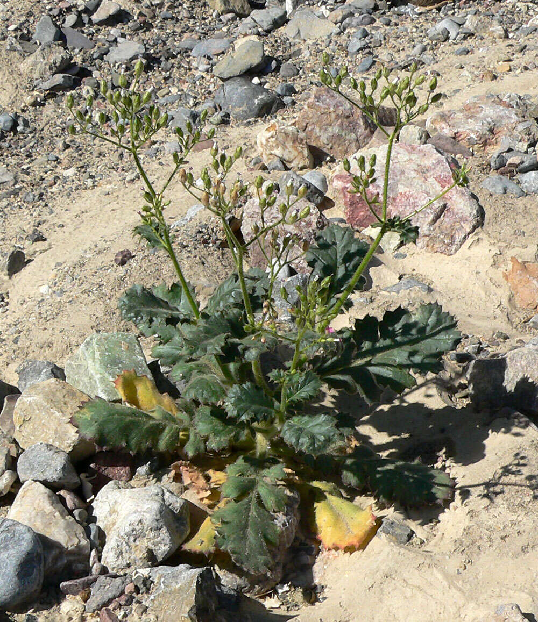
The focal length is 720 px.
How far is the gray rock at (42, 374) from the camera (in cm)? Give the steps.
Opposite edges: (17, 384), (63, 370)
Physical size ≈ 33.3 cm
Size in the image = √((63 − 17)² + (384 − 370)²) = 48 px
Depth = focal length × physical size / size in the image = 720 × 33.3 / 48 = 499.5 cm
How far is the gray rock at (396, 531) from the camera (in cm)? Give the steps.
Opposite edges: (381, 524), (412, 537)
Physical size ≈ 17.9 cm
Size in the image = √((412 − 381)² + (537 − 524)²) = 34 px
Depth = focal length × physical size / size in the image = 720 × 17.9 / 34 = 379.1 cm
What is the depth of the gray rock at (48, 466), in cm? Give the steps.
Opposite edges: (16, 468), (79, 478)
Physical size ≈ 35.5 cm
Size in the image = √((79 − 16)² + (478 − 468)²) = 64 px
Depth = focal length × physical size / size in the image = 720 × 35.5 / 64 = 399.4 cm
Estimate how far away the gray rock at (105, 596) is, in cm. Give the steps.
Opposite edges: (86, 611), (129, 578)
Physical size ≈ 26.1 cm
Size in the image = √((129 − 86)² + (611 − 578)²) = 54 px
Depth = focal length × physical size / size in the image = 720 × 26.1 / 54 = 348.0 cm
